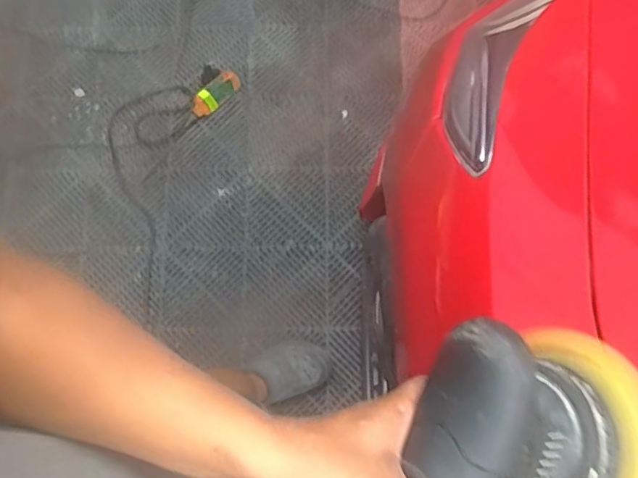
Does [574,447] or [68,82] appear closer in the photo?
[574,447]

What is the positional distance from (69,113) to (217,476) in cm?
134.3

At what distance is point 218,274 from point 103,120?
50.6cm

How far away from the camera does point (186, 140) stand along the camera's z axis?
4.782 ft

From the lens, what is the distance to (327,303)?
134.1 cm

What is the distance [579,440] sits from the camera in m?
0.36

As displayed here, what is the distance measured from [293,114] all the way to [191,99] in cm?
26.2

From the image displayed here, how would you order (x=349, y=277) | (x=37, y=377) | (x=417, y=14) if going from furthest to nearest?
1. (x=417, y=14)
2. (x=349, y=277)
3. (x=37, y=377)

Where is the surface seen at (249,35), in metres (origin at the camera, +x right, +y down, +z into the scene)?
(-0.183, -0.534, 1.496)

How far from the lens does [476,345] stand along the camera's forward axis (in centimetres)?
34.9

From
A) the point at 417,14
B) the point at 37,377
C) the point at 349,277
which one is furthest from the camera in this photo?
the point at 417,14

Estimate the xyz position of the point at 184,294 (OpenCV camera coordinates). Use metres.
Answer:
(-0.319, 0.132, 1.358)

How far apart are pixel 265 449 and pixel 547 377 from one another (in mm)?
194

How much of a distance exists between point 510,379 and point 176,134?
1269 mm

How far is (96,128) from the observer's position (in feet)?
4.80

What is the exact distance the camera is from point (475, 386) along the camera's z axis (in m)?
0.34

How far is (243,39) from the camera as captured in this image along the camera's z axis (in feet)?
4.89

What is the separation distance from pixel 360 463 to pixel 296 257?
41.76 inches

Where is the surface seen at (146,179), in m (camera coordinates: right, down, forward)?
(-0.435, -0.151, 1.443)

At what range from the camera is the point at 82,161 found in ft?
4.75

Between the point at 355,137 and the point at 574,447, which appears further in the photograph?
the point at 355,137

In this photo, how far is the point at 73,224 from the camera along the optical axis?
4.546ft

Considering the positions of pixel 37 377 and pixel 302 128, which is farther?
pixel 302 128
